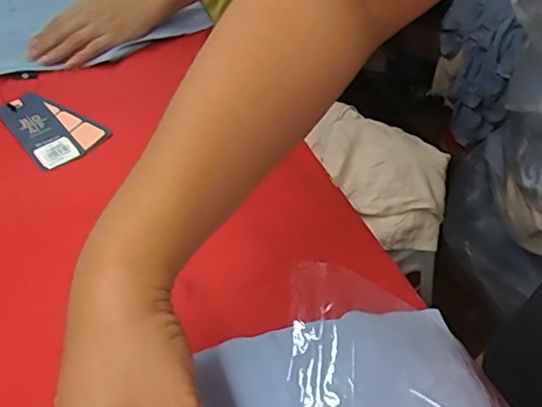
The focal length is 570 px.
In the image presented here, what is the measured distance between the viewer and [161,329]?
0.275 metres

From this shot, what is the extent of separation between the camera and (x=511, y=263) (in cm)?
130.6

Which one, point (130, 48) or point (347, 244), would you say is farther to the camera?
point (130, 48)

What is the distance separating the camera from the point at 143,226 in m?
0.279

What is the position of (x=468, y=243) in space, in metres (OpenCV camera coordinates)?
(0.452, 0.091, 1.319)

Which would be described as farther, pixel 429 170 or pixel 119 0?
pixel 429 170

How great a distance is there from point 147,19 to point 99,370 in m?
0.536

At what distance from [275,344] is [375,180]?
1.510 ft

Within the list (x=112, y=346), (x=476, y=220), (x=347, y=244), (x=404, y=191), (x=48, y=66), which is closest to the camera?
(x=112, y=346)

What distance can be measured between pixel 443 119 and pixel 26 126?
1.408 meters

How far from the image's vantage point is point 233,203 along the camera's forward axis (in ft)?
1.060

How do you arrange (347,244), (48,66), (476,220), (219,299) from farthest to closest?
(476,220)
(48,66)
(347,244)
(219,299)

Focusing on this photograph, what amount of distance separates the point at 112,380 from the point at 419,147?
65.8 centimetres

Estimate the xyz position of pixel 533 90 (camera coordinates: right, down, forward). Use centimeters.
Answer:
(46.8, -20.2, 102.6)

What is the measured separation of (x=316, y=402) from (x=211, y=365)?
9.0 centimetres

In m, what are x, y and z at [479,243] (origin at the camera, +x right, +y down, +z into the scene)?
(0.476, 0.091, 1.319)

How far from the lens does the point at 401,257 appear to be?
2.641 ft

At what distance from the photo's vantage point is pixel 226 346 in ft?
1.237

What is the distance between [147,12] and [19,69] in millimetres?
162

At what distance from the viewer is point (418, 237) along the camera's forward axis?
79.3 cm

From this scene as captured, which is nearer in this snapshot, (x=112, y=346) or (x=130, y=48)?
(x=112, y=346)

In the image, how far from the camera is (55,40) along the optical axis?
0.656 metres

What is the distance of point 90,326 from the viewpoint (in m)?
0.262
